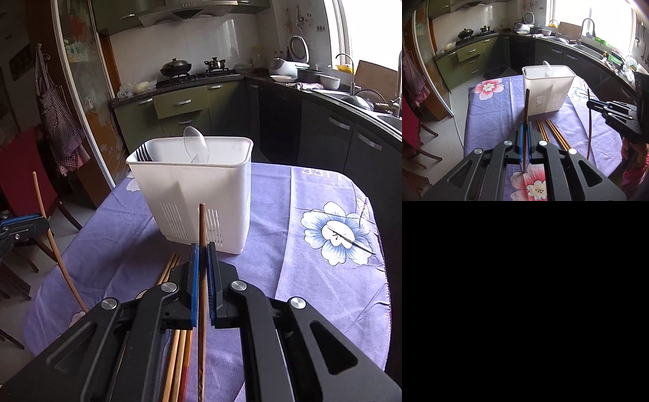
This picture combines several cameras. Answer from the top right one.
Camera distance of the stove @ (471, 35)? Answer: 1340mm
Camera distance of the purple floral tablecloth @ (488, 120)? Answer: 321mm
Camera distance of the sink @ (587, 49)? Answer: 882mm
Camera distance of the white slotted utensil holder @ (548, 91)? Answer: 257mm
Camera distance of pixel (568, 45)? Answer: 792mm
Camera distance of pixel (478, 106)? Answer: 367mm
